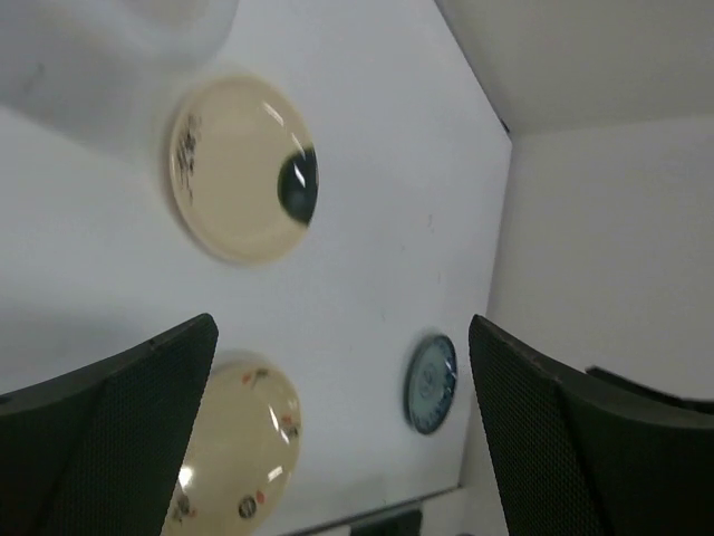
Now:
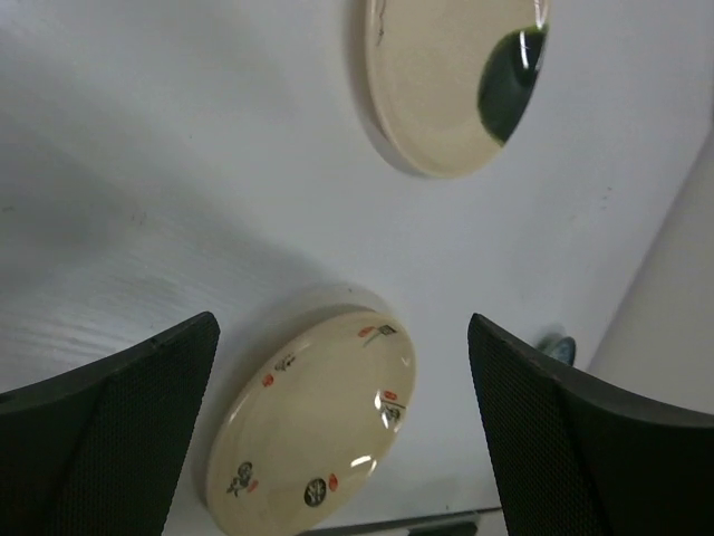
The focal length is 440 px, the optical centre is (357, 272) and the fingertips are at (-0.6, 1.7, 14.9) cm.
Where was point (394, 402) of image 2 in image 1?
[290, 423]
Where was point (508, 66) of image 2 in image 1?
[292, 183]
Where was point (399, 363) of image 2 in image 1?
[283, 394]
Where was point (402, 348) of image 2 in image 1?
[281, 383]
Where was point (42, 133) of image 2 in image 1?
out of view
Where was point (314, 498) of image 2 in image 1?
[247, 512]
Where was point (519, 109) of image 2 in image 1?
[311, 203]
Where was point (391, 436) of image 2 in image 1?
[295, 448]
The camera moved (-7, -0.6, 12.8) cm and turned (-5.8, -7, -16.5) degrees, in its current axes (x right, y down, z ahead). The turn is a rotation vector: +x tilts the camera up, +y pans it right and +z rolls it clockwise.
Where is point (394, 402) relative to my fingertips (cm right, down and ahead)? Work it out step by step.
In image 1: (290, 423)
Lens distortion: small
Without the rotation = (290, 423) rotated by (5.8, 7, 16.5) degrees = (313, 357)
Disparity in x = 313 - 394 = -81 px
Pixels from centre = 313 - 357 = -44 px
Depth = (focal length * move right - pixels from centre * move ahead) / disparity = (440 * (-7) - (-44) * 12.8) / (-81) = (-3080 - (-563.2)) / (-81) = -2516.8 / (-81) = 31.1 cm
Right of the camera = (x - centre x) * depth / focal length = (394 - 357) * 31.1 / 440 = 2.6 cm
Down from the camera = (y - centre y) * depth / focal length = (402 - 272) * 31.1 / 440 = 9.2 cm
From the fingertips = (right, down, depth) - fingertips = (2.6, 9.2, 31.1) - (-0.6, 1.7, 14.9) = (3.2, 7.5, 16.2) cm
Between the fingers? no
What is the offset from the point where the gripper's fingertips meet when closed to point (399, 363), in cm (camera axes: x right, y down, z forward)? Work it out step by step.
In image 1: (283, 394)
Lens distortion: small
Without the rotation = (283, 394) rotated by (5.8, 7, 16.5) degrees = (314, 329)
Disparity in x = 314 - 399 = -85 px
Pixels from centre = 314 - 357 = -43 px
Depth = (focal length * move right - pixels from centre * move ahead) / disparity = (440 * (-7) - (-43) * 12.8) / (-85) = (-3080 - (-550.4)) / (-85) = -2529.6 / (-85) = 29.8 cm
Right of the camera = (x - centre x) * depth / focal length = (399 - 357) * 29.8 / 440 = 2.8 cm
Down from the camera = (y - centre y) * depth / focal length = (363 - 272) * 29.8 / 440 = 6.2 cm
From the fingertips = (right, down, depth) - fingertips = (2.8, 6.2, 29.8) - (-0.6, 1.7, 14.9) = (3.4, 4.5, 14.9) cm
Between the fingers? no
